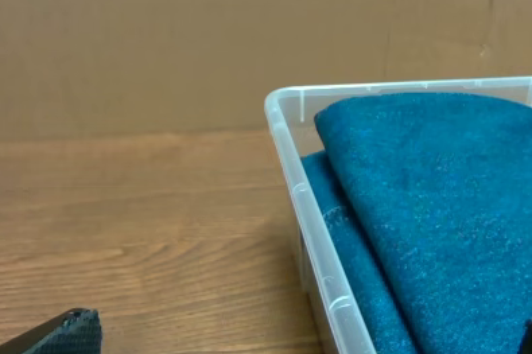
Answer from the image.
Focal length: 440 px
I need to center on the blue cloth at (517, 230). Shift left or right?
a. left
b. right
b
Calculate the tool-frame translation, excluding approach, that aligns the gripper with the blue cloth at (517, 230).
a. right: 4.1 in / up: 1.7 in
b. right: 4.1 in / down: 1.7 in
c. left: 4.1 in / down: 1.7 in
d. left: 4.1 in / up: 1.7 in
b
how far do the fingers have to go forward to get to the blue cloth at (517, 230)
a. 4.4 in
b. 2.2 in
a
